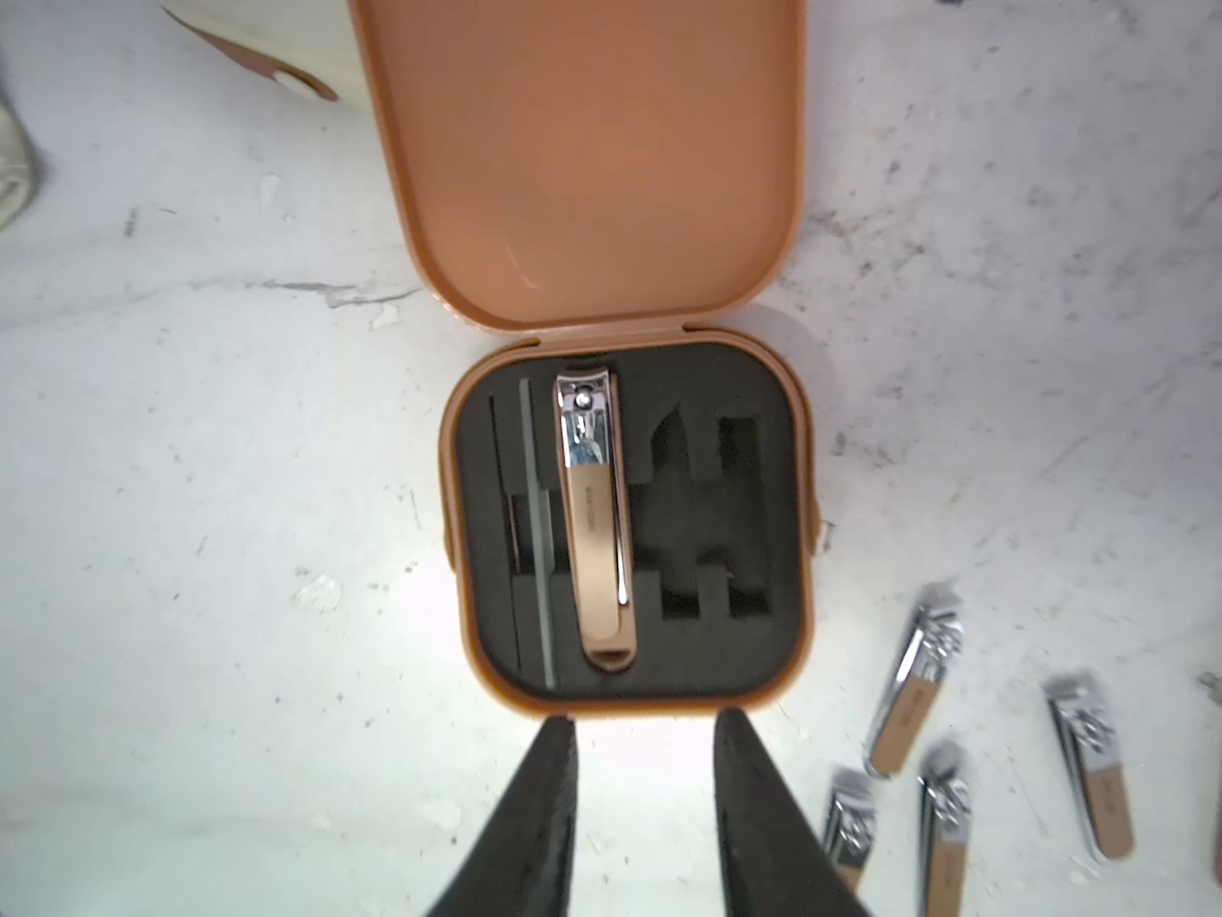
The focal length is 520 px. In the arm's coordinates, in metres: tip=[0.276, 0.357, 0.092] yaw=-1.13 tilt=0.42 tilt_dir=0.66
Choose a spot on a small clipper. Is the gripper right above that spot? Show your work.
Small clipper: pixel (596, 494)
Spot straight below the gripper: (663, 615)
Error right in the picture: about -0.019 m
Error up in the picture: about 0.035 m
Picture right, in the arm's axes = (cos(yaw), sin(yaw)) = (cos(-1.13), sin(-1.13)) = (0.427, -0.904)
Picture up, in the arm's axes = (-sin(yaw), cos(yaw)) = (0.904, 0.427)
Move = error right * picture right + error up * picture up = -0.019 * (0.427, -0.904) + 0.035 * (0.904, 0.427) = (0.024, 0.032) m
Goal = tip + move = (0.276, 0.357) + (0.024, 0.032) = (0.300, 0.389) m
Distance to move = sqrt(0.024^2 + 0.032^2) = 0.040 m
Lined up (within 0.02 m)? 0.040 >= 0.02, so no
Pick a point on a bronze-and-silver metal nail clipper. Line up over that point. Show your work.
Bronze-and-silver metal nail clipper: pixel (936, 632)
Spot straight below the gripper: (663, 615)
Error right in the picture: about 0.083 m
Error up in the picture: about -0.004 m
Picture right, in the arm's axes = (cos(yaw), sin(yaw)) = (cos(-1.13), sin(-1.13)) = (0.427, -0.904)
Picture up, in the arm's axes = (-sin(yaw), cos(yaw)) = (0.904, 0.427)
Move = error right * picture right + error up * picture up = 0.083 * (0.427, -0.904) + (-0.004) * (0.904, 0.427) = (0.032, -0.077) m
Goal = tip + move = (0.276, 0.357) + (0.032, -0.077) = (0.308, 0.280) m
Distance to move = sqrt(0.032^2 + (-0.077)^2) = 0.083 m
Lined up to begin with (within 0.02 m)? 0.083 >= 0.02, so no
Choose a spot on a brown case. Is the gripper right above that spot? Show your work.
Brown case: pixel (514, 196)
Spot straight below the gripper: (663, 615)
Error right in the picture: about -0.041 m
Error up in the picture: about 0.112 m
Picture right, in the arm's axes = (cos(yaw), sin(yaw)) = (cos(-1.13), sin(-1.13)) = (0.427, -0.904)
Picture up, in the arm's axes = (-sin(yaw), cos(yaw)) = (0.904, 0.427)
Move = error right * picture right + error up * picture up = -0.041 * (0.427, -0.904) + 0.112 * (0.904, 0.427) = (0.084, 0.085) m
Goal = tip + move = (0.276, 0.357) + (0.084, 0.085) = (0.360, 0.442) m
Distance to move = sqrt(0.084^2 + 0.085^2) = 0.120 m
Lined up (within 0.02 m)? 0.120 >= 0.02, so no
